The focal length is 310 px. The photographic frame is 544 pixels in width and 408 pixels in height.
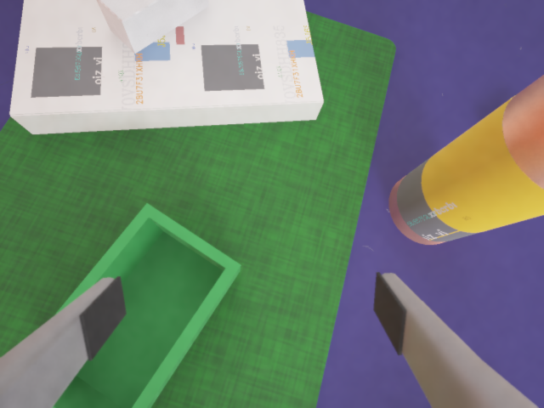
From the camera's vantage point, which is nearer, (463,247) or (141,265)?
(141,265)

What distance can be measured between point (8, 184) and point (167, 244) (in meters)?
0.134

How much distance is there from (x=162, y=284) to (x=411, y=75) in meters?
0.314

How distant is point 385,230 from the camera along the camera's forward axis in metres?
0.271

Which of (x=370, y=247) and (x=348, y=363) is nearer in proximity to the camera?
(x=348, y=363)

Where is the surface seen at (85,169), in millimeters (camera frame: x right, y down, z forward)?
(-153, -28, 254)

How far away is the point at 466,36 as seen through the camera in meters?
0.350

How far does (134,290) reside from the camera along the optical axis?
22.9 centimetres

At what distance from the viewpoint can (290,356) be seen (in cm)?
23.0

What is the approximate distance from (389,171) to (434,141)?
2.38 inches

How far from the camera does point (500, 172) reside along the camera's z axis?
0.539 feet

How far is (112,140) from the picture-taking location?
0.264m

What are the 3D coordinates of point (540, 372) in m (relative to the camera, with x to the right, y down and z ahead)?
(0.215, 0.135, 0.250)

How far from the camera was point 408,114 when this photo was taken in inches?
12.19

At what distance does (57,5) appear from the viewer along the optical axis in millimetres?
265

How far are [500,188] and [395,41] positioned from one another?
0.778 feet
